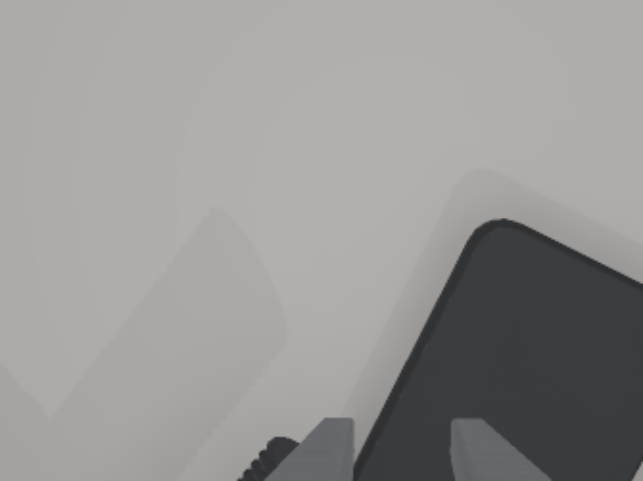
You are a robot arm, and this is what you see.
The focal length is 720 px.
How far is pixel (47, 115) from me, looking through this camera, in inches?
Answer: 7.8 in.
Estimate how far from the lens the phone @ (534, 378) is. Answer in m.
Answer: Close to 0.185 m.
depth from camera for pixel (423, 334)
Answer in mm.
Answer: It's roughly 188 mm from the lens.
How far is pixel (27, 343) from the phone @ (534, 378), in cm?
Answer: Roughly 13.8 cm.
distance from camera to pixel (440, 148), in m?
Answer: About 0.190 m.
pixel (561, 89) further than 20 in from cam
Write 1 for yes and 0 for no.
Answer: 0
